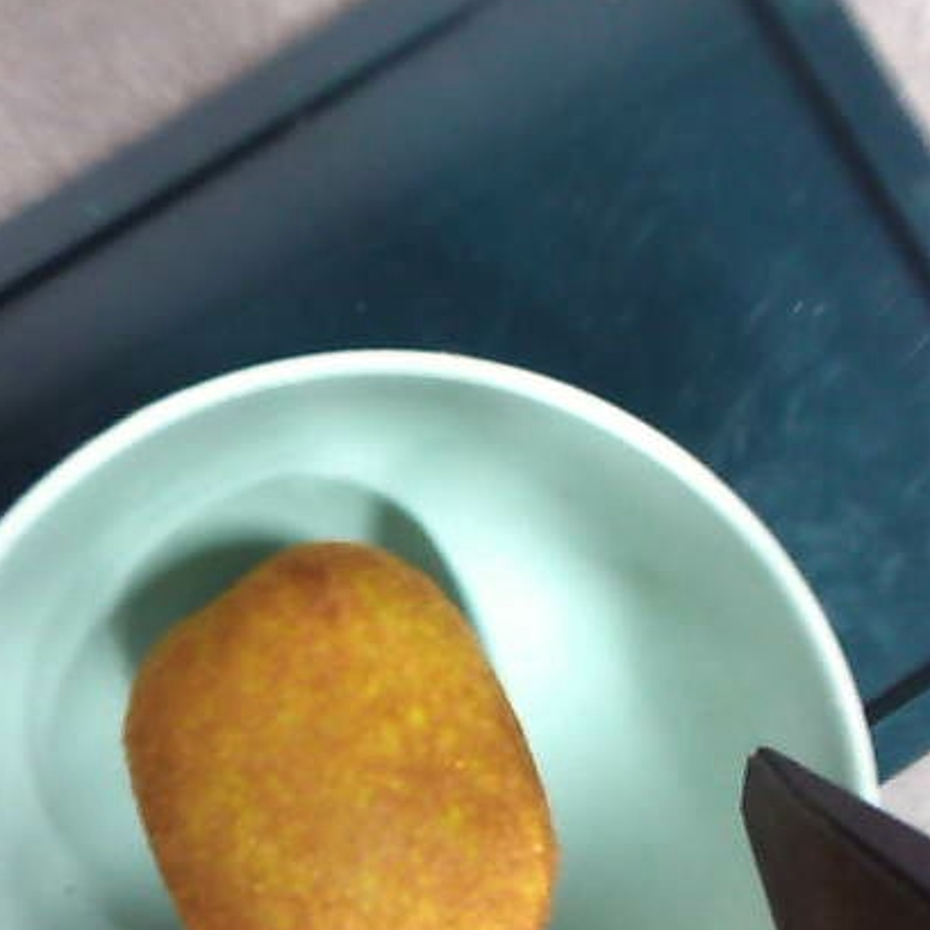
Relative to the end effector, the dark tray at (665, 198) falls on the right.
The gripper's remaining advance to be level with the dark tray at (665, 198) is 9.3 cm.
